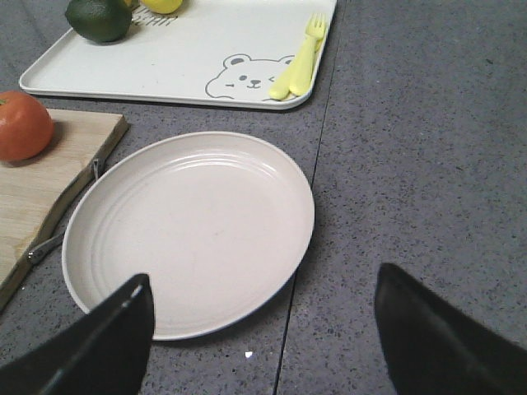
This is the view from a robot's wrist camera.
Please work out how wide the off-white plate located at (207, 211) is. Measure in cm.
Somewhere near 19.3 cm.
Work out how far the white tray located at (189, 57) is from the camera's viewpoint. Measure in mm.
527 mm or so.
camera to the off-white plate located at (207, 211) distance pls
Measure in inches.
About 13.8 in.
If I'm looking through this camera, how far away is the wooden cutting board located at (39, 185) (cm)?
The depth is 38.1 cm.
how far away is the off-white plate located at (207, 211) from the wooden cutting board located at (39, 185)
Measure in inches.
Roughly 6.5 in in a straight line.
